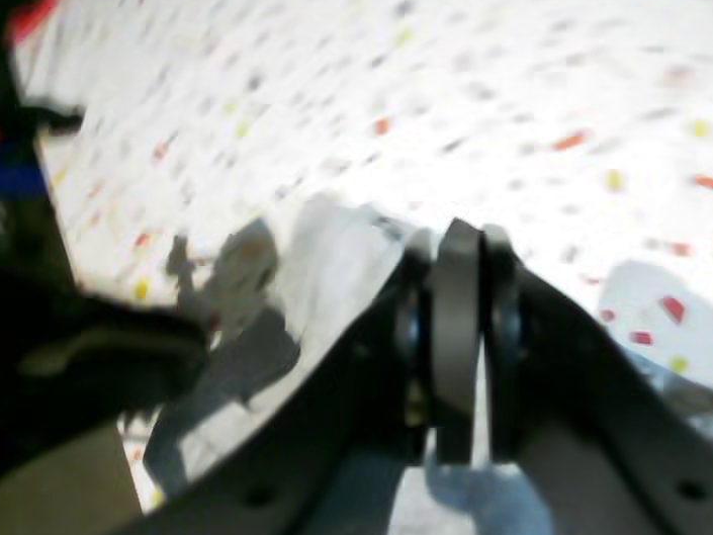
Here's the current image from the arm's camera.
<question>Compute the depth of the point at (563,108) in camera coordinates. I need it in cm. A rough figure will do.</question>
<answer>28</answer>
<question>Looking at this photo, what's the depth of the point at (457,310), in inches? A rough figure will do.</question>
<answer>4</answer>
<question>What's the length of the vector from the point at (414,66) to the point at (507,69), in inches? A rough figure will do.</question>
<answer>2</answer>
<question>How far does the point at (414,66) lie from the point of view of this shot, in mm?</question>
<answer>335</answer>
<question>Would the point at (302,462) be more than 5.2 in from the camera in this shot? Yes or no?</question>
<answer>no</answer>
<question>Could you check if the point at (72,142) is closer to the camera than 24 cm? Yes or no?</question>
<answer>no</answer>
